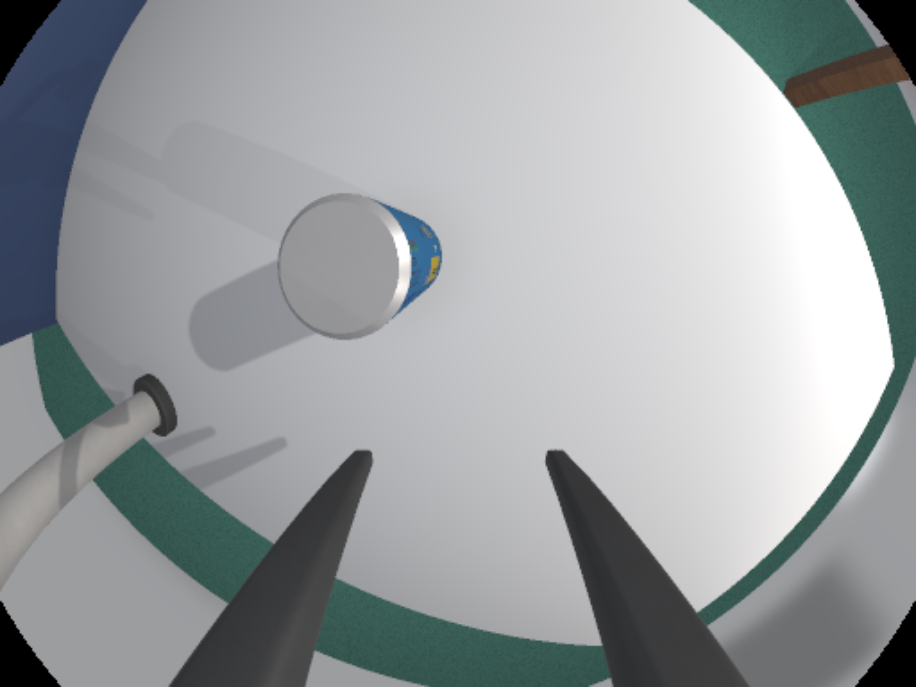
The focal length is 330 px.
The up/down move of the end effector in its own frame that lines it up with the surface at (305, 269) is 75 mm up.
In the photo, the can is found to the left of the gripper.
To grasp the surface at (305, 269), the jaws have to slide left.
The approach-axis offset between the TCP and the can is 25 mm.
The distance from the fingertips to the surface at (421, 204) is 189 mm.
